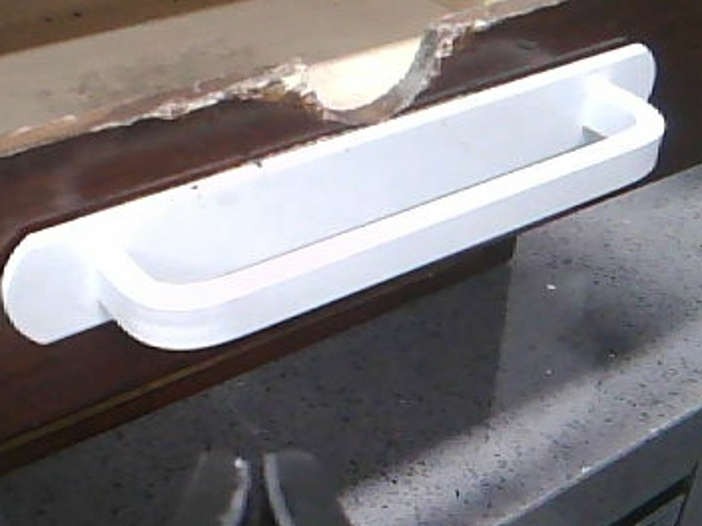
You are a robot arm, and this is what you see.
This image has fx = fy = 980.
How big is the white handle along its longest side?
(A) 0.392 m (B) 0.574 m (C) 0.268 m (D) 0.183 m
Answer:
(D)
